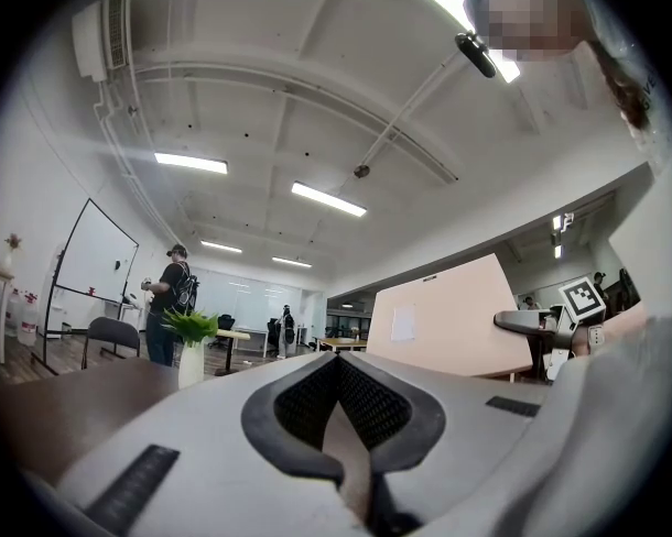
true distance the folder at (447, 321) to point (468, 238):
2.57 meters.
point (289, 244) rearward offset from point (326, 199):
2.94 meters.
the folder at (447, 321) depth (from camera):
0.28 meters.
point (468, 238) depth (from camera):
2.07 meters.
